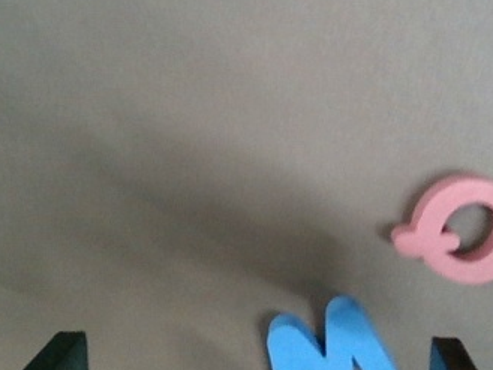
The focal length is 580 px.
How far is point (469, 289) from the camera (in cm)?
18.3
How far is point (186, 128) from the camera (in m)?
0.173
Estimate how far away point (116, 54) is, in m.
0.168
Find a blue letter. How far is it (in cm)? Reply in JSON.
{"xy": [297, 357], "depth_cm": 18.2}
